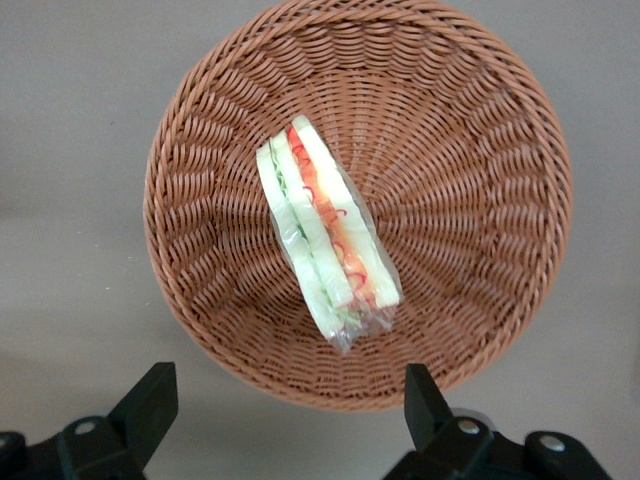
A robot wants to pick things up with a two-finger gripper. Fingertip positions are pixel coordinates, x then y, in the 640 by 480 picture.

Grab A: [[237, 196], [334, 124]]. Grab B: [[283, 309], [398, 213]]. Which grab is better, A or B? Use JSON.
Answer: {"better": "B", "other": "off_balance"}

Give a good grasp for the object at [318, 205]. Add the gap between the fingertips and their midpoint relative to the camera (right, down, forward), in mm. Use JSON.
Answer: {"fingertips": [[276, 289], [394, 216]], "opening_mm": 82, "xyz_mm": [7, 5, 228]}

